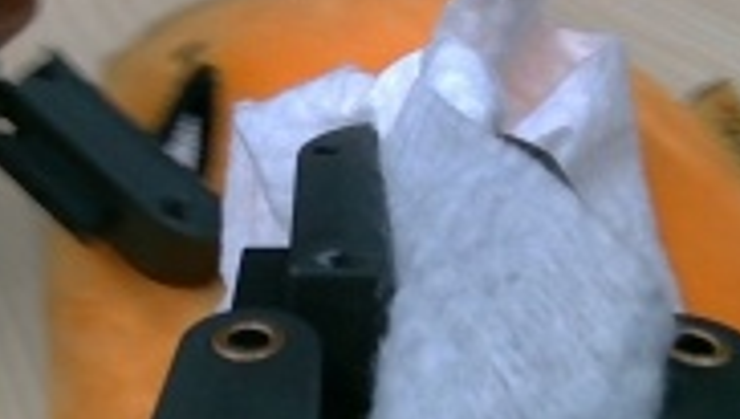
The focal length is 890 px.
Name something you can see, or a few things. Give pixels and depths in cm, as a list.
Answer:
- white wipe (506, 335): 6.8 cm

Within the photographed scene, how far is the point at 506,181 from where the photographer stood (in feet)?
0.258

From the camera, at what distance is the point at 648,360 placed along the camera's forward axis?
0.224 ft

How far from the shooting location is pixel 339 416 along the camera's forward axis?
7.7cm

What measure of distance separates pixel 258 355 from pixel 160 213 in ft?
0.122

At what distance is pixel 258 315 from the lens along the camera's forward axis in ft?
0.238

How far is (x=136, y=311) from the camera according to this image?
107 mm

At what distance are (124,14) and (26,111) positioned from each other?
288 mm

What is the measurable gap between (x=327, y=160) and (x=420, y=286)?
0.062 ft

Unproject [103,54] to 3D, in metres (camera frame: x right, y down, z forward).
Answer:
(-0.110, -0.064, 0.357)

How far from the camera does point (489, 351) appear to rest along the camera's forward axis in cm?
6.7

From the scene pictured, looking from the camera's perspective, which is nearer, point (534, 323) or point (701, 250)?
point (534, 323)

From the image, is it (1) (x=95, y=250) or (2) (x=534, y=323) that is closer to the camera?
(2) (x=534, y=323)

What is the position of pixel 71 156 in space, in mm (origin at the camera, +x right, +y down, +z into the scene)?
(-36, -6, 104)

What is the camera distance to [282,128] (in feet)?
0.321

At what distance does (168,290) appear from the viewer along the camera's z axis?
0.110m
